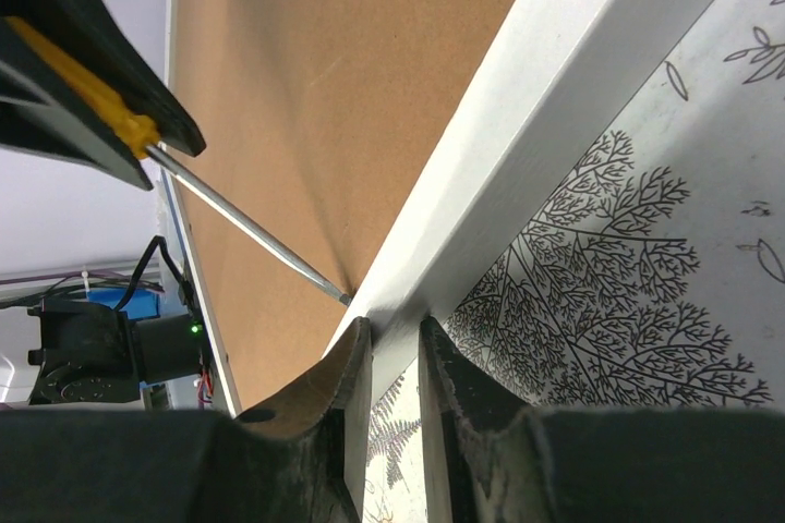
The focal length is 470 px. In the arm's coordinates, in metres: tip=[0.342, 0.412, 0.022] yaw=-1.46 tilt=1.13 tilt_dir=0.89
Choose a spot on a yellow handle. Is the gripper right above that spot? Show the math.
Yellow handle: at (133, 125)
Spot straight below the gripper: (396, 324)
Gap right in the picture ≈ -0.067 m
Gap up in the picture ≈ 0.064 m
Picture right, in the arm's axes = (cos(yaw), sin(yaw)) = (cos(-1.46), sin(-1.46)) = (0.111, -0.994)
Picture up, in the arm's axes = (-sin(yaw), cos(yaw)) = (0.994, 0.111)
Move = gap right · picture right + gap up · picture up = -0.067 · (0.111, -0.994) + 0.064 · (0.994, 0.111) = (0.056, 0.074) m
Goal = tip + move = (0.342, 0.412) + (0.056, 0.074) = (0.398, 0.486) m
Length of the move = √(0.056² + 0.074²) = 0.093 m
Lined up (within 0.02 m)? 0.093 ≥ 0.02, so no
